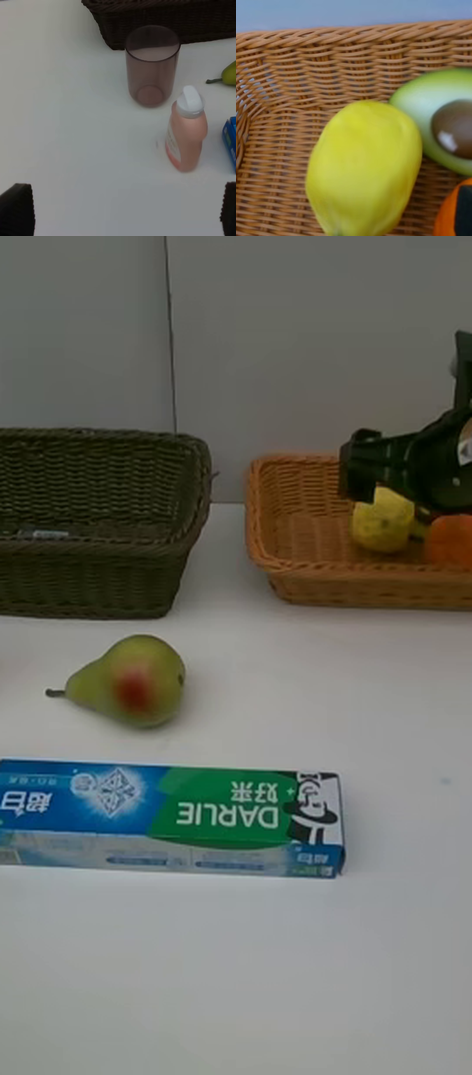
Prompt: To reach the halved avocado near (450, 122), how far do I go left or right, up or down, forward or back? Answer in a sentence.
Response: Relative to the jaws and in their own frame, the halved avocado near (450, 122) is 63 mm right, 11 mm up and 58 mm forward.

